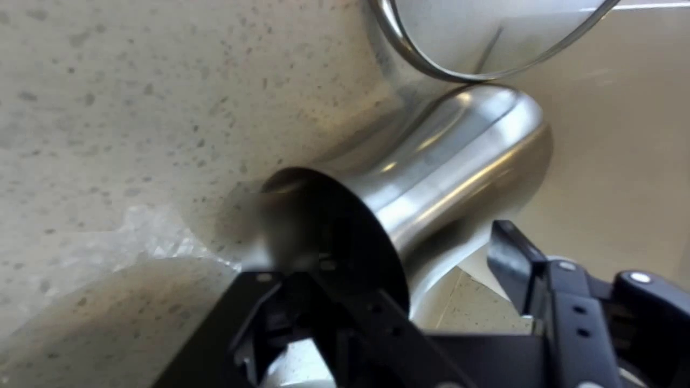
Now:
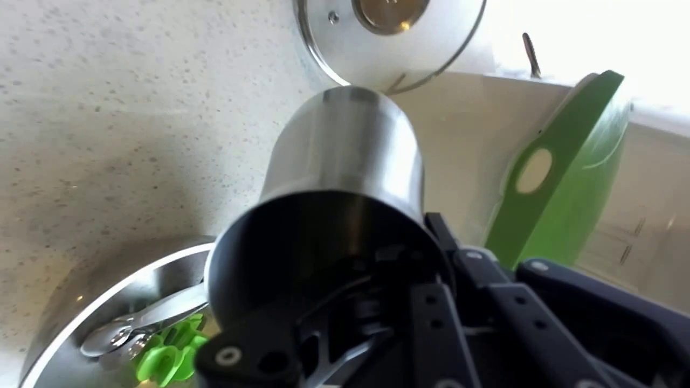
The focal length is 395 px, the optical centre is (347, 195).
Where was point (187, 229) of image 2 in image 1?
hidden
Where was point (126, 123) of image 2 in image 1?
[110, 281]
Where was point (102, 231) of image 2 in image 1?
out of view
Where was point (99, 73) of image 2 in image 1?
[19, 224]
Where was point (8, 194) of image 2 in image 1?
out of view
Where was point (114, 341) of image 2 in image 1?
out of view
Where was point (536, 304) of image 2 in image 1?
on the gripper
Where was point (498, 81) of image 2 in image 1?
[673, 15]
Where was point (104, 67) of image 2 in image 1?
[25, 208]
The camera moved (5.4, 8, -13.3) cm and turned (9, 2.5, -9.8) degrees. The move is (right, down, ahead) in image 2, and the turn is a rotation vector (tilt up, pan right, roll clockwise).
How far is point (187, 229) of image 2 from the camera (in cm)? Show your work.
Match in image 1: hidden, so can't triangulate
Depth ≈ 32.2 cm
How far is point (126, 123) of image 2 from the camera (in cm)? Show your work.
Match in image 1: (110, 281)
Lens distortion: small
Corrected for the turn = (110, 281) rotated by (-9, -2.5, 9.8) degrees = (58, 305)
Disparity in y = 305 - 123 = 182 px
Pixels from centre = 305 - 195 = 110 px
Depth = (focal length × move down - pixels from centre × move ahead) / disparity = (395 × 8 - 110 × (-13.3)) / 182 = (3160 - (-1463)) / 182 = 4623 / 182 = 25.4 cm
